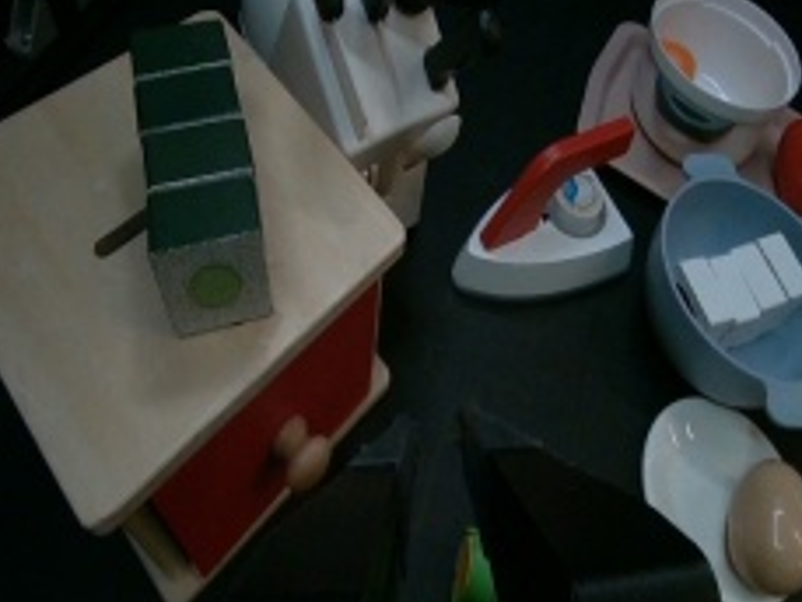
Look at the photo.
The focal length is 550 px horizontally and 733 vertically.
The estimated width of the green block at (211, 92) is 1.8 cm.
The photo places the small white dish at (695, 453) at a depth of 34.9 cm.
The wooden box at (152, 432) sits 19.6 cm from the camera.
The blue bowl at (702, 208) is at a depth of 39.3 cm.
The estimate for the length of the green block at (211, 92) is 3.4 cm.
